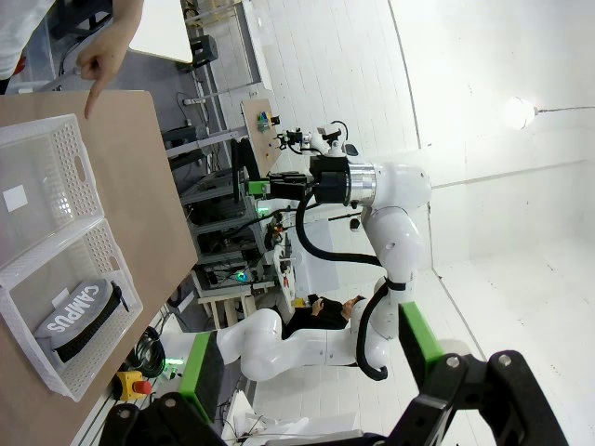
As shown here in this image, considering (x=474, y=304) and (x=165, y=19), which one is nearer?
(x=165, y=19)

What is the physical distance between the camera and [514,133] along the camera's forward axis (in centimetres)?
364.1

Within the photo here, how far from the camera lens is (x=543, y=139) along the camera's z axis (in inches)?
141.82

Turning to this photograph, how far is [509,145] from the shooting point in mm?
3711

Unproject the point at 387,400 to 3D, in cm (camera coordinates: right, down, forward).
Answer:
(78.5, 153.6, 267.7)

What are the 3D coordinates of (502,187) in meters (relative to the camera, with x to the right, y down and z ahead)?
(2.710, -0.552, 3.924)

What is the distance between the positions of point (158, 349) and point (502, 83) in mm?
4448

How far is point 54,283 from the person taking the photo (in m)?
0.49

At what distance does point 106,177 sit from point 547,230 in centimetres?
530.9

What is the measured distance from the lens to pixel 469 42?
3.28 m

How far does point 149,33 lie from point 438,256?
14.179 feet

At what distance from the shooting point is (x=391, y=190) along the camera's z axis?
611mm

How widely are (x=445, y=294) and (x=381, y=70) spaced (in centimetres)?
279.8

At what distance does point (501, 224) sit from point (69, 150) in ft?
15.86

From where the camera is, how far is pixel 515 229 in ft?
13.49

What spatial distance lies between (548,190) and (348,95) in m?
3.14

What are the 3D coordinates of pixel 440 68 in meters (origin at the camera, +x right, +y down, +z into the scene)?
(1.677, -1.905, 3.466)

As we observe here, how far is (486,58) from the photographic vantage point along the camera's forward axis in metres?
3.32

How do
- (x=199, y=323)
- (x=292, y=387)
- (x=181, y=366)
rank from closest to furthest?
(x=181, y=366)
(x=199, y=323)
(x=292, y=387)

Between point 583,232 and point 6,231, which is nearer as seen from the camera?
point 6,231

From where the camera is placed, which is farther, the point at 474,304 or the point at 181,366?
the point at 474,304

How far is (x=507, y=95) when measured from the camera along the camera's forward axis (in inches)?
136.28

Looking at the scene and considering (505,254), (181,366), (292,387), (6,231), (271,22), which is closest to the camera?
(6,231)
